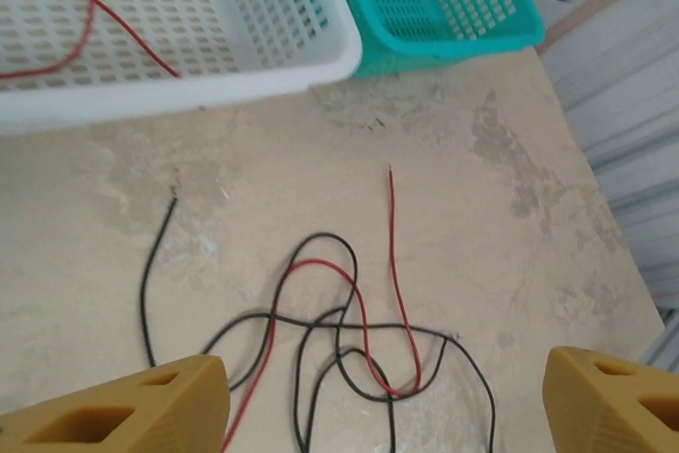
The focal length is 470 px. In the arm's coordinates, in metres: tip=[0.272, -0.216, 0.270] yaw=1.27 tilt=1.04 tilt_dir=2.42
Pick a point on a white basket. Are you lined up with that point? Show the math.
White basket: at (254, 26)
Going straight down, the gripper lands at: (145, 405)
Offset right in the image ≈ 0.018 m
Offset up in the image ≈ 0.290 m
Image right, in the arm's axes = (cos(yaw), sin(yaw)) = (cos(1.27), sin(1.27)) = (0.296, 0.955)
Image up, in the arm's axes = (-sin(yaw), cos(yaw)) = (-0.955, 0.296)
Move = offset right × image right + offset up × image up = 0.018 × (0.296, 0.955) + 0.290 × (-0.955, 0.296) = (-0.272, 0.103) m
New position = tip + move = (0.272, -0.216) + (-0.272, 0.103) = (0.000, -0.113) m
Length of the move = √((-0.272)² + 0.103²) = 0.291 m
Lined up (within 0.02 m)? 0.291 ≥ 0.02, so no
